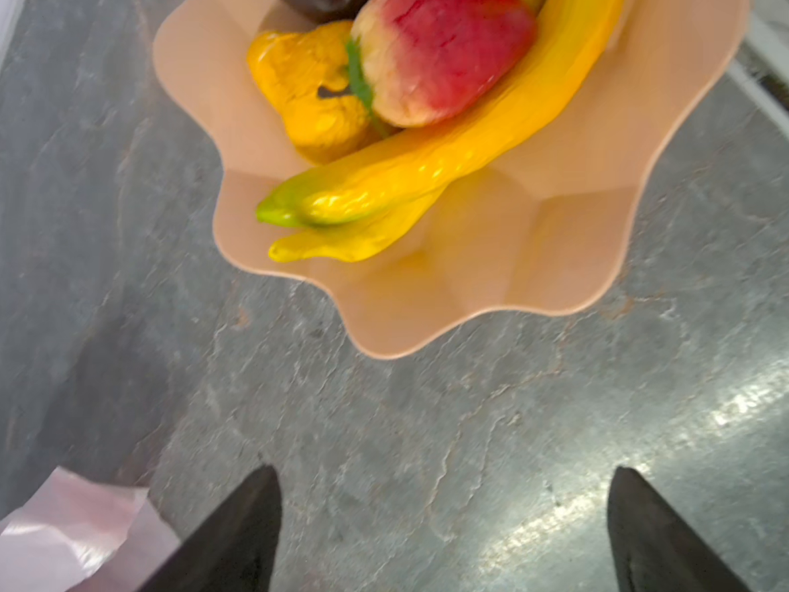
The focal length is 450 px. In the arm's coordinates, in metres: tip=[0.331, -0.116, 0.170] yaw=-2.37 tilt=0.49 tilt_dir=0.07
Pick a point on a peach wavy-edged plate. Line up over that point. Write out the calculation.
Peach wavy-edged plate: at (523, 267)
Spot straight below the gripper: (551, 291)
Gap right in the picture ≈ -0.005 m
Gap up in the picture ≈ 0.022 m
Picture right, in the arm's axes = (cos(yaw), sin(yaw)) = (cos(-2.37), sin(-2.37)) = (-0.717, -0.697)
Picture up, in the arm's axes = (-sin(yaw), cos(yaw)) = (0.697, -0.717)
Move = gap right * picture right + gap up * picture up = -0.005 * (-0.717, -0.697) + 0.022 * (0.697, -0.717) = (0.019, -0.012) m
New position = tip + move = (0.331, -0.116) + (0.019, -0.012) = (0.350, -0.128) m
Distance to move = sqrt(0.019^2 + (-0.012)^2) = 0.022 m
Lined up to begin with (within 0.02 m)? 0.022 >= 0.02, so no
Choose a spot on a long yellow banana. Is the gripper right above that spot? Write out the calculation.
Long yellow banana: at (494, 128)
Spot straight below the gripper: (551, 291)
Gap right in the picture ≈ -0.018 m
Gap up in the picture ≈ 0.078 m
Picture right, in the arm's axes = (cos(yaw), sin(yaw)) = (cos(-2.37), sin(-2.37)) = (-0.717, -0.697)
Picture up, in the arm's axes = (-sin(yaw), cos(yaw)) = (0.697, -0.717)
Move = gap right * picture right + gap up * picture up = -0.018 * (-0.717, -0.697) + 0.078 * (0.697, -0.717) = (0.067, -0.043) m
New position = tip + move = (0.331, -0.116) + (0.067, -0.043) = (0.398, -0.159) m
Distance to move = sqrt(0.067^2 + (-0.043)^2) = 0.080 m
Lined up (within 0.02 m)? 0.080 >= 0.02, so no
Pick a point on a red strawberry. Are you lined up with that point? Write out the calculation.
Red strawberry: at (439, 51)
Spot straight below the gripper: (551, 291)
Gap right in the picture ≈ -0.029 m
Gap up in the picture ≈ 0.101 m
Picture right, in the arm's axes = (cos(yaw), sin(yaw)) = (cos(-2.37), sin(-2.37)) = (-0.717, -0.697)
Picture up, in the arm's axes = (-sin(yaw), cos(yaw)) = (0.697, -0.717)
Move = gap right * picture right + gap up * picture up = -0.029 * (-0.717, -0.697) + 0.101 * (0.697, -0.717) = (0.091, -0.052) m
New position = tip + move = (0.331, -0.116) + (0.091, -0.052) = (0.422, -0.168) m
Distance to move = sqrt(0.091^2 + (-0.052)^2) = 0.105 m
Lined up (within 0.02 m)? 0.105 >= 0.02, so no
